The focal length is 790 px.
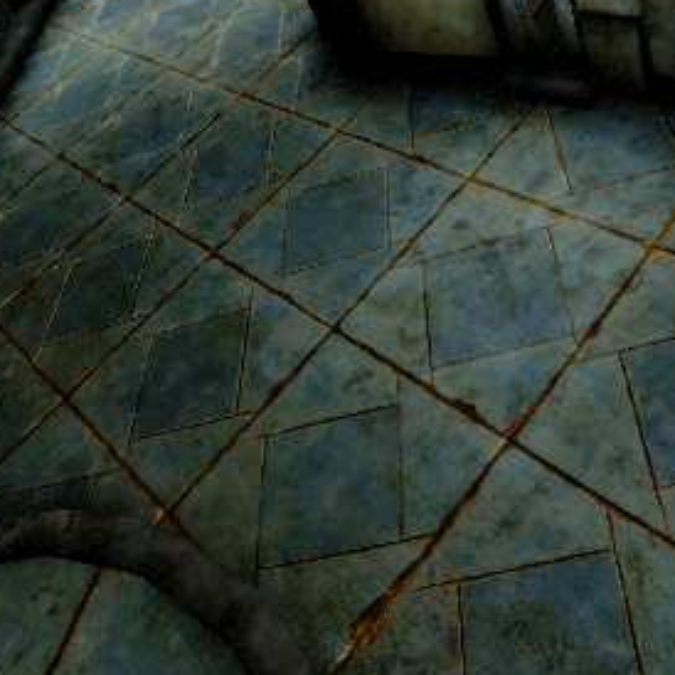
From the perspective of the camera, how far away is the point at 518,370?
2.87 metres

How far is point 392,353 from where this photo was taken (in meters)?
3.15

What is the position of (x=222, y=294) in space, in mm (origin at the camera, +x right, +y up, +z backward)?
(-525, 228, -3758)

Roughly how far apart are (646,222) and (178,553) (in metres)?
2.13

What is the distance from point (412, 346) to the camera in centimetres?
313

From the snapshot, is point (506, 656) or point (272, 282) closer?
point (506, 656)

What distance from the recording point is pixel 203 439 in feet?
10.8

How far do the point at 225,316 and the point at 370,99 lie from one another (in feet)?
4.84

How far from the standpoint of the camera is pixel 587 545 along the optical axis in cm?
245

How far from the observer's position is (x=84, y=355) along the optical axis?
390 centimetres

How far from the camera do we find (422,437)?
114 inches

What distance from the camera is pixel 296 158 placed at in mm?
4135

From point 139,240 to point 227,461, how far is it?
1606mm

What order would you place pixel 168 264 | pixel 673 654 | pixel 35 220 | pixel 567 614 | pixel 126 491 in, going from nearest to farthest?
pixel 673 654 < pixel 567 614 < pixel 126 491 < pixel 168 264 < pixel 35 220

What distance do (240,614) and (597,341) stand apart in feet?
4.97

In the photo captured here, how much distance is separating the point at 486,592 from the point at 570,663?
306 millimetres

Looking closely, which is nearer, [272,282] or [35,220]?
[272,282]

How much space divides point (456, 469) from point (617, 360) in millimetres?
668

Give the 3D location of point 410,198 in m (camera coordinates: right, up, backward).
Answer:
(0.35, 0.66, -3.61)

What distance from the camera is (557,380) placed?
2779 mm

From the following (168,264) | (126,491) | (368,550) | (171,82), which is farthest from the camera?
(171,82)

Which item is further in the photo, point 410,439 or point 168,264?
point 168,264

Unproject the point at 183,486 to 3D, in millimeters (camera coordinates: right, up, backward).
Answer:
(-576, -540, -3216)
